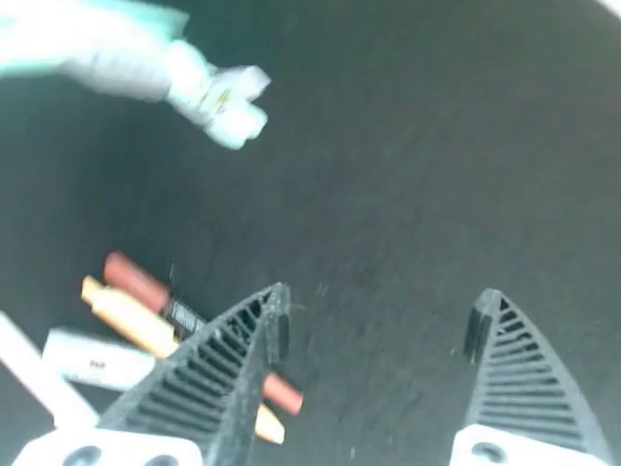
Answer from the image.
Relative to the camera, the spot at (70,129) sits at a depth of 0.306 m.
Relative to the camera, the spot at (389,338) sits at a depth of 0.305 m.
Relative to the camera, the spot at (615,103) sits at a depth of 0.336 m.
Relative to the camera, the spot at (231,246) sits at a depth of 0.304 m.
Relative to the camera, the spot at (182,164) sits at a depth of 0.309 m.
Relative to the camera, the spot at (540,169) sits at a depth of 0.326 m.
